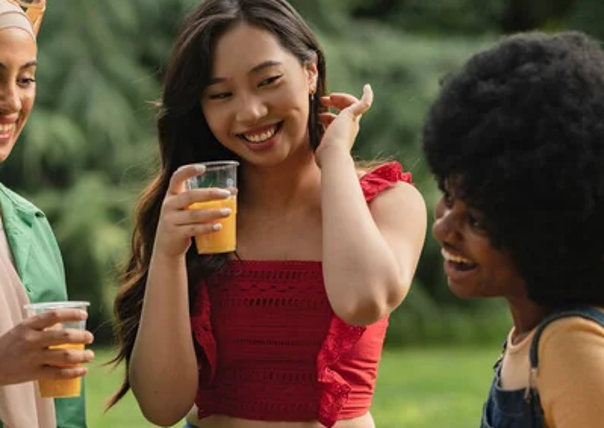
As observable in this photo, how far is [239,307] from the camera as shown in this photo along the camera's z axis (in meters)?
3.79

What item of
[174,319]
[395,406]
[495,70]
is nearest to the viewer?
[495,70]

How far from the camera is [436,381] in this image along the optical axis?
496 inches

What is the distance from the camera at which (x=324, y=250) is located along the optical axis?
3572 millimetres

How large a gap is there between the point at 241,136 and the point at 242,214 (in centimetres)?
28

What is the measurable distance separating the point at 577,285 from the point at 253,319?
1083 millimetres

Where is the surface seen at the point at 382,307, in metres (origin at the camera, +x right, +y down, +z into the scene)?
(0.20, 0.24, 3.51)

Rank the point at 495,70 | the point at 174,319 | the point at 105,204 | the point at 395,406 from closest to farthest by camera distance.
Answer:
1. the point at 495,70
2. the point at 174,319
3. the point at 395,406
4. the point at 105,204

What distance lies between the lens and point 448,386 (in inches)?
483

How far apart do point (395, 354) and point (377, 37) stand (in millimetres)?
4239

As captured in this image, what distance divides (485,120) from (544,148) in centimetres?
17

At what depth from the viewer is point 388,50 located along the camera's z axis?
17.1 m

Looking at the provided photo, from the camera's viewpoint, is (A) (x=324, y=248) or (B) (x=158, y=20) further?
(B) (x=158, y=20)

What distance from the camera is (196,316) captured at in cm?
379

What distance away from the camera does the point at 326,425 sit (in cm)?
366

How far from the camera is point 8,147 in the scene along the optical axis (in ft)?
12.5

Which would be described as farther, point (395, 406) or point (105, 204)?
point (105, 204)

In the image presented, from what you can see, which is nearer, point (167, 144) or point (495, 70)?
point (495, 70)

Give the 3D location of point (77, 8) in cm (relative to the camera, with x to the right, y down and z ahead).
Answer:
(-258, -237, 1593)

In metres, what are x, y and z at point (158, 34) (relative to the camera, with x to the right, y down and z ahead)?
(-1.73, -2.16, 16.57)

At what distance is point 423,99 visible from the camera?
638 inches

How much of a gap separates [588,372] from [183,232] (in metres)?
1.19

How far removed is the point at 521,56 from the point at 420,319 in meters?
13.9
